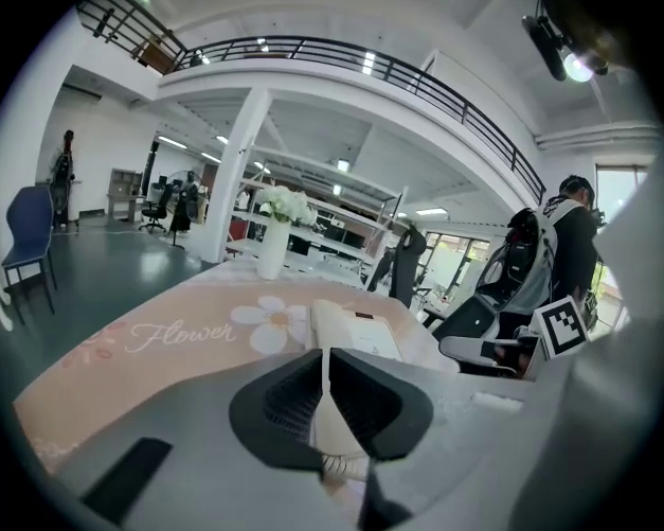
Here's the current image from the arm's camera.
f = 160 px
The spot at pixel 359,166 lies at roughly 3.3 meters from the camera.
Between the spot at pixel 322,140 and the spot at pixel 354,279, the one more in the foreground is the spot at pixel 354,279.
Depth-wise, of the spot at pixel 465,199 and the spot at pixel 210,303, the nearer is the spot at pixel 210,303.
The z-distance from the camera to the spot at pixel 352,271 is 2.5 meters.
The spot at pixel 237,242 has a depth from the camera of 2.1 meters.
